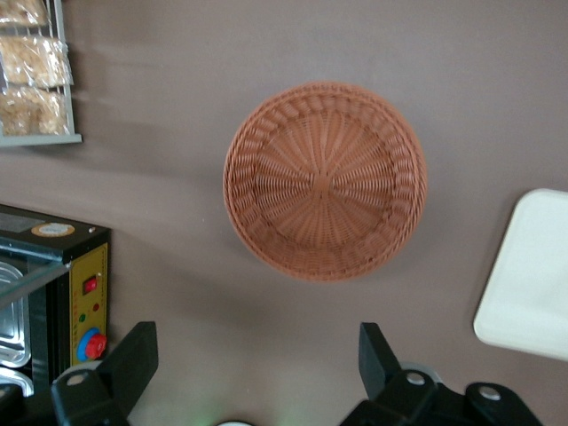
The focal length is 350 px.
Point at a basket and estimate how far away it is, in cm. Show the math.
Position in the image: (324, 179)
Edges: (224, 181), (426, 181)
Size in pixels = 426 - 224 = 202 px
True size ≈ 28.8 cm
Distance = focal length * true size / size in pixels = 350 * 28.8 / 202 = 49.9 cm
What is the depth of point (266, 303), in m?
0.623
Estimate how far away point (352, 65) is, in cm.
50.0
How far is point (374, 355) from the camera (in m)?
0.119
